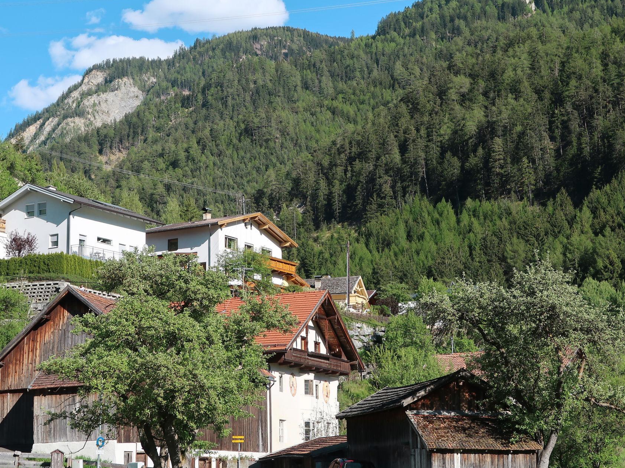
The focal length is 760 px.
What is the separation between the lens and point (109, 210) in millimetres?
66049

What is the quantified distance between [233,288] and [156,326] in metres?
35.3

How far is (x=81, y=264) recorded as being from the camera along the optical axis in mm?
57945

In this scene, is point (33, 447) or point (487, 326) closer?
point (487, 326)

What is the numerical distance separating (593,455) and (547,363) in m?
13.3

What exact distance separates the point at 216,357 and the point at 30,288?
39231mm

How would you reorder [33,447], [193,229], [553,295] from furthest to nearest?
1. [193,229]
2. [33,447]
3. [553,295]

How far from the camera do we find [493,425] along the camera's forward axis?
1088 inches

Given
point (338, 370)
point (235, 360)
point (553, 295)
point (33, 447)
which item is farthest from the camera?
point (338, 370)

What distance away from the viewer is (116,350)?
19771mm

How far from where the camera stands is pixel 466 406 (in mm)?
28455

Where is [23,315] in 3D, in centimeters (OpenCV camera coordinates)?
(-1885, 532, 4984)

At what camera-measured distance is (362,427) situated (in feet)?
106

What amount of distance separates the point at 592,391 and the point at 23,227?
53151 millimetres

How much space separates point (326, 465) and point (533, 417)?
11.5 m

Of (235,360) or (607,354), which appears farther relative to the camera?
(607,354)

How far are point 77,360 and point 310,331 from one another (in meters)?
22.5

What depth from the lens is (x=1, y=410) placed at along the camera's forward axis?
36.8 metres

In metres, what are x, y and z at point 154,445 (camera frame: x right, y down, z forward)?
(-4.34, 5.83, 20.94)

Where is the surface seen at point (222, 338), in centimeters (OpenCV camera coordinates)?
(-247, 286, 2076)

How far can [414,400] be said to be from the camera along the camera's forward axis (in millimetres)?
27555

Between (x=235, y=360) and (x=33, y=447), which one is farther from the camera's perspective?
(x=33, y=447)

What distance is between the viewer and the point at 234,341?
68.9 ft
